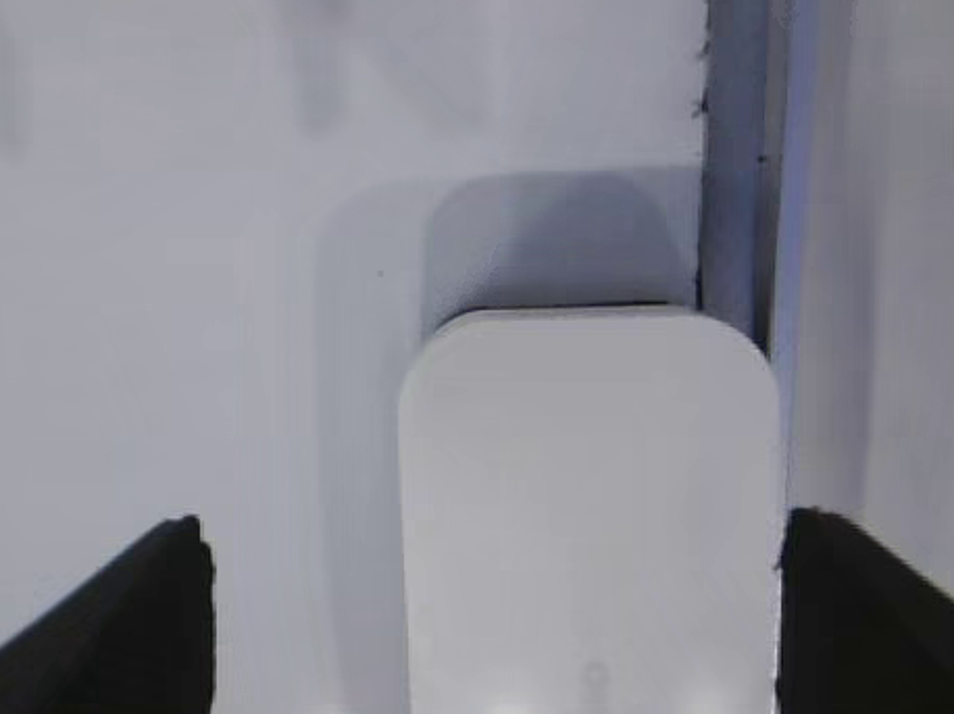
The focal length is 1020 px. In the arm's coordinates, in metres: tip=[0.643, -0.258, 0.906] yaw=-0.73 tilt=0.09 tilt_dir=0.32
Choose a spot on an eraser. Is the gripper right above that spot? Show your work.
Eraser: at (588, 594)
Where the gripper would land: (475, 415)
Error right in the image ≈ 0.020 m
Error up in the image ≈ -0.031 m
Image right, in the arm's axes = (cos(yaw), sin(yaw)) = (cos(-0.73), sin(-0.73)) = (0.745, -0.667)
Image up, in the arm's axes = (-sin(yaw), cos(yaw)) = (0.667, 0.745)
Move = error right × image right + error up × image up = 0.020 × (0.745, -0.667) + (-0.031) × (0.667, 0.745) = (-0.006, -0.036) m
Goal = tip + move = (0.643, -0.258) + (-0.006, -0.036) = (0.637, -0.294) m
Length of the move = √((-0.006)² + (-0.036)²) = 0.036 m
Lined up (within 0.02 m)? 0.036 ≥ 0.02, so no
